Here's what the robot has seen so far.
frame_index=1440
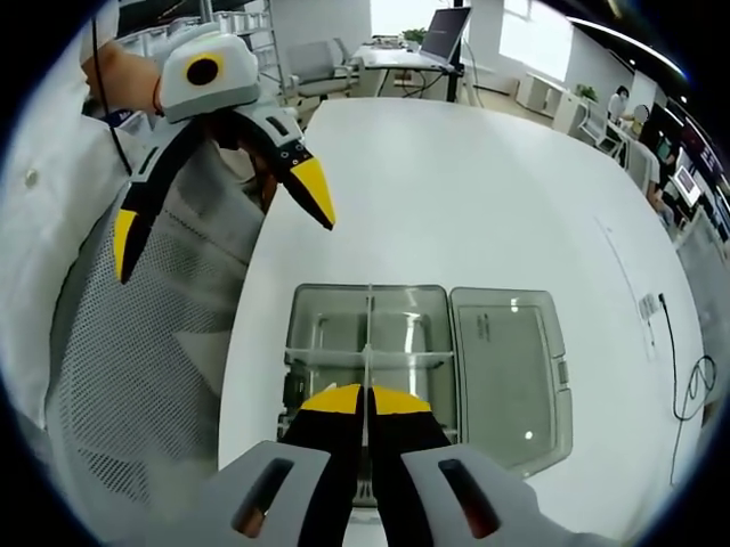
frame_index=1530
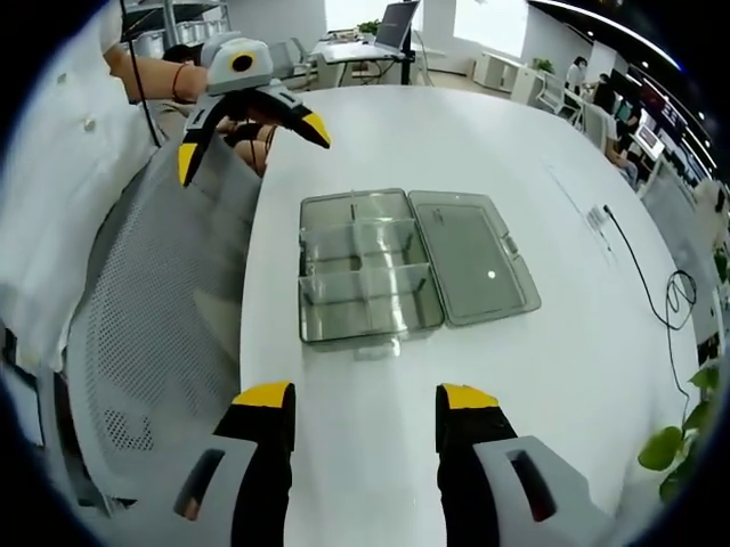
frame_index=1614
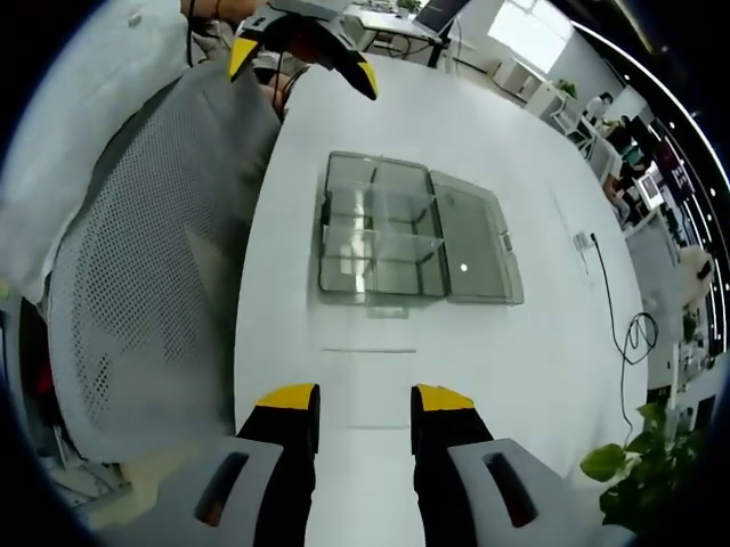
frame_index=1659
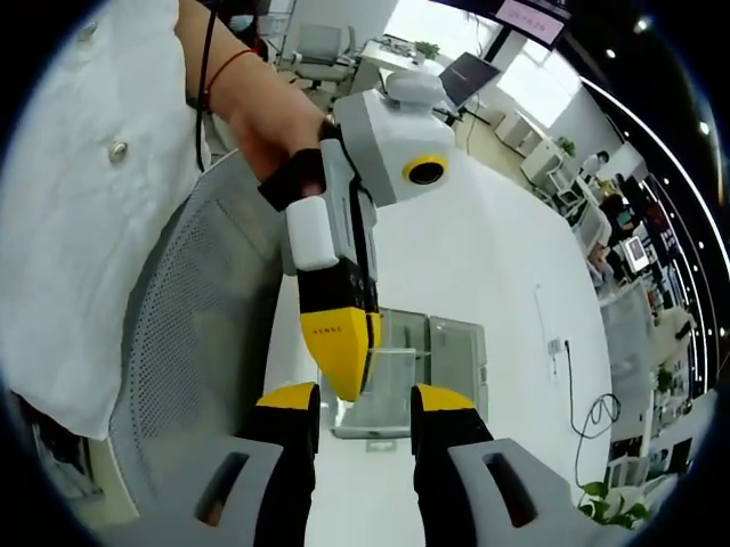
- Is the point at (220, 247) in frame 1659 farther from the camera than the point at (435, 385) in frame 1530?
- Yes.
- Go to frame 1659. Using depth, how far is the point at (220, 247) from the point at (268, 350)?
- 0.142m.
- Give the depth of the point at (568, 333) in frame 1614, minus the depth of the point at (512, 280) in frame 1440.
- 0.054m.
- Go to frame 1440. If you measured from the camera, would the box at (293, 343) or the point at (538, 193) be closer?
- The box at (293, 343).
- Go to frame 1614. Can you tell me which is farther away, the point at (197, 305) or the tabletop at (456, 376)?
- The tabletop at (456, 376).
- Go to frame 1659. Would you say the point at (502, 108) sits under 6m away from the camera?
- Yes.
